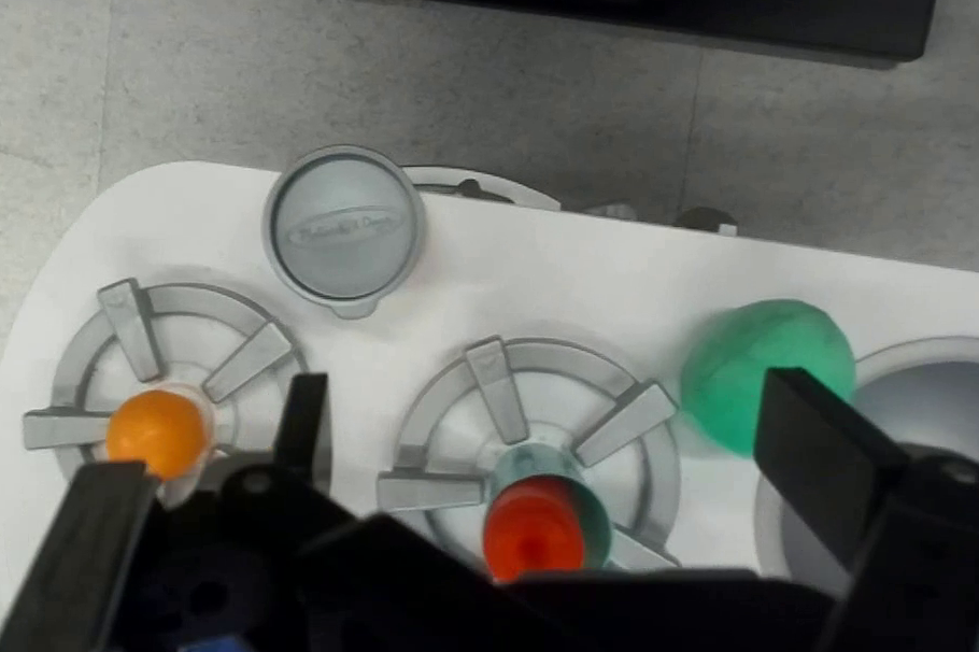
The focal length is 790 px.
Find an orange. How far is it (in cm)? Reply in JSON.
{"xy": [155, 434], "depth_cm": 34.9}
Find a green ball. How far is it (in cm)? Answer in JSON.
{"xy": [777, 335], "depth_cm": 31.2}
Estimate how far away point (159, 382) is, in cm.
38.3
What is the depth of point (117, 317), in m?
0.370
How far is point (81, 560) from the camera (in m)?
0.096
